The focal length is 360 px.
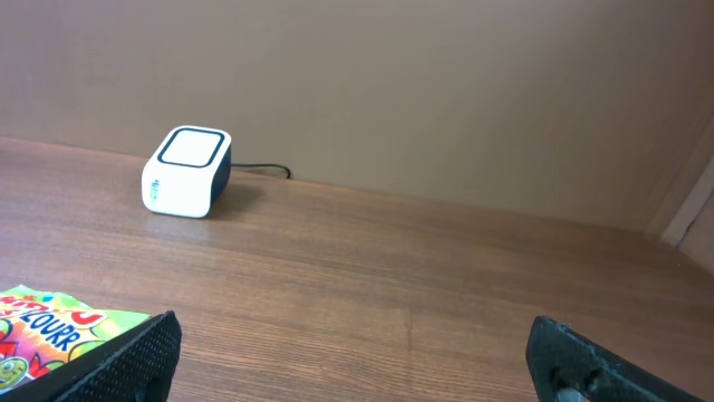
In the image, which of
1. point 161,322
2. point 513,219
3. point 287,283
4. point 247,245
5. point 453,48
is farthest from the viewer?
point 513,219

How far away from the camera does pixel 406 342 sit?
337mm

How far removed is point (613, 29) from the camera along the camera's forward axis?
52.0cm

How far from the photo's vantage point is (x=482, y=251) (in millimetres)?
507

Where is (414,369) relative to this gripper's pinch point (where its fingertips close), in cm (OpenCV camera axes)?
(5.3, 11.1, 21.7)

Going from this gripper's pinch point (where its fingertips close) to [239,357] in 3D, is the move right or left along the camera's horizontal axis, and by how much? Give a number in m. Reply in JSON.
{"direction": "left", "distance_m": 0.094}

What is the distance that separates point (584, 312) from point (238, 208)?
0.462 m

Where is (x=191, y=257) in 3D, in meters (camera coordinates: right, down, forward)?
(-0.183, 0.065, 0.406)

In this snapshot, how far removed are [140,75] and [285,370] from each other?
52.6cm

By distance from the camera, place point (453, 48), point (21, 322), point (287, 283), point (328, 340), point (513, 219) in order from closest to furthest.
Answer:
point (21, 322), point (328, 340), point (287, 283), point (453, 48), point (513, 219)

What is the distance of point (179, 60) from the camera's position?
0.563 m

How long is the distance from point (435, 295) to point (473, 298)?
0.146 feet

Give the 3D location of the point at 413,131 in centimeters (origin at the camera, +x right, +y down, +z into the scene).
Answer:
(9.8, -11.2, 59.5)

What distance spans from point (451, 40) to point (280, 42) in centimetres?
25.6

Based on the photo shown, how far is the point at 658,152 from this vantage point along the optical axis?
1.940 ft

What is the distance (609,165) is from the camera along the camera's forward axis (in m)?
0.604

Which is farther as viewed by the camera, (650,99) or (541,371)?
(650,99)

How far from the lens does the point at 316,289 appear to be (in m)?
0.386

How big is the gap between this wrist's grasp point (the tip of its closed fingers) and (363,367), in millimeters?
236

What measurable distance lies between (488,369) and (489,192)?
1.221 feet

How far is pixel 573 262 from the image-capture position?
516 mm

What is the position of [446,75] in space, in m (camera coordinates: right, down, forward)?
(0.143, -0.191, 0.556)

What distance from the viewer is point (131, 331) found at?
80 millimetres

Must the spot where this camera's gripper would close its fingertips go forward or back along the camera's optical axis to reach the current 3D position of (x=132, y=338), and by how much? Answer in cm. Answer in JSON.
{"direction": "back", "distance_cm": 1.8}

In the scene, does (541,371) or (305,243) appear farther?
(305,243)

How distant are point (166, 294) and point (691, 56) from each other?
0.764 m

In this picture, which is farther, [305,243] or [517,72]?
[517,72]
